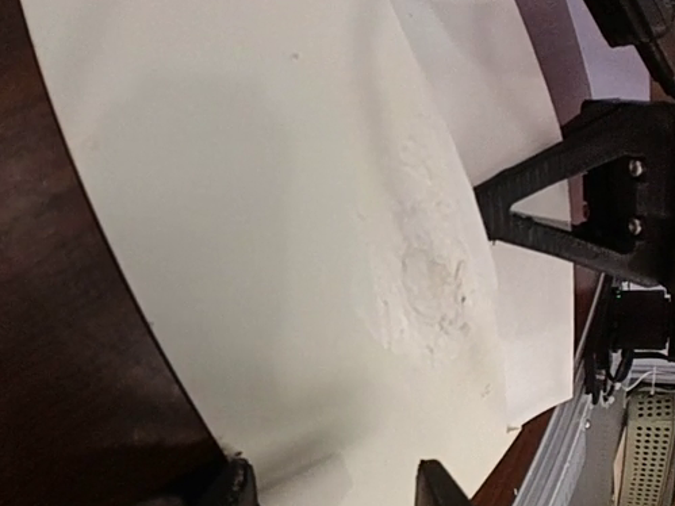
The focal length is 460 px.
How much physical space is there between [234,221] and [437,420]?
0.105 meters

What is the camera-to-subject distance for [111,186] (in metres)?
0.076

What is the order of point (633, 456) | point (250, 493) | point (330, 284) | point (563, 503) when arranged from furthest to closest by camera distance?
point (633, 456)
point (563, 503)
point (330, 284)
point (250, 493)

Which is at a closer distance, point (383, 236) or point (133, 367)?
point (133, 367)

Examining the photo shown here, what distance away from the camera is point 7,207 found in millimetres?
62

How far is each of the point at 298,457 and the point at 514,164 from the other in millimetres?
119

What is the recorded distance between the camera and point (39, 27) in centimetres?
6.4

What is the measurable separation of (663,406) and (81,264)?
2.582 feet

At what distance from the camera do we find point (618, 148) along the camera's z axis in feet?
0.434

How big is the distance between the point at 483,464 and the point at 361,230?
5.31 inches

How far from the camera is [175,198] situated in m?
0.086

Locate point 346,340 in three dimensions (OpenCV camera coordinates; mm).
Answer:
(3, 23, 120)

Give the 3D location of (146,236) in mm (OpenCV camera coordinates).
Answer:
(-36, -3, 81)

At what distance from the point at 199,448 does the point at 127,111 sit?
7.0 centimetres

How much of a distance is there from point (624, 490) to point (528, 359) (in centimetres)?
72.7

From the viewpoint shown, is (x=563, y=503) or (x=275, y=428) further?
(x=563, y=503)

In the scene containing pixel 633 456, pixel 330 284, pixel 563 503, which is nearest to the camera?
pixel 330 284

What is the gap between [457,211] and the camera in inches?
5.92

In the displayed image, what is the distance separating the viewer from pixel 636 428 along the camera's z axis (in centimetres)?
58.2

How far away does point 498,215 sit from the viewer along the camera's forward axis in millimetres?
154

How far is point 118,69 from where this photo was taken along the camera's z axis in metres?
0.076

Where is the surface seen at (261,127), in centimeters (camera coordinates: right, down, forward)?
(-1.7, -2.9, 10.1)

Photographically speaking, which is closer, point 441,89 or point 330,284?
point 330,284
